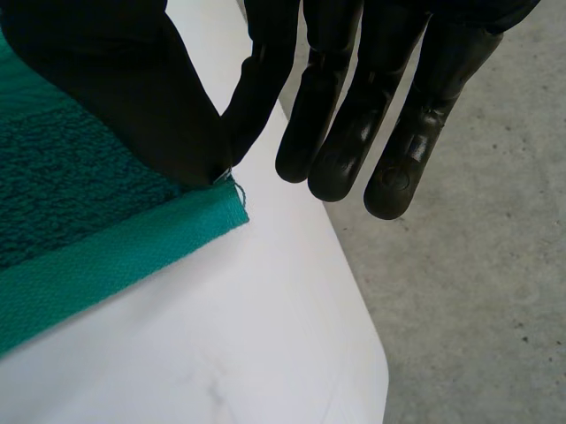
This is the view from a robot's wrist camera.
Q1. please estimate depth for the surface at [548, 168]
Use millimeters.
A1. It's about 459 mm away.

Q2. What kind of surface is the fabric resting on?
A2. It is resting on a smooth white tabletop.

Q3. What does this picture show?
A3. It shows a black robotic hand gripping the corner of a green towel-like cloth on a white table.

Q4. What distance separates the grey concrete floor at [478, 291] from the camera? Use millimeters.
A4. The grey concrete floor at [478, 291] sits about 524 mm away.

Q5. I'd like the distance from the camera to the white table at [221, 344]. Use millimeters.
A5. Depth: 257 mm.

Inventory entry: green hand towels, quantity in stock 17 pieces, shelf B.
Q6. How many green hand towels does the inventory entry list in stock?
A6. 17 pieces

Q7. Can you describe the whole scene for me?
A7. A black robotic hand is pinching the corner of a green cloth that looks like a towel. The cloth lies on a white tabletop with a rounded corner. Beyond the table's edge there is a bare grey floor.

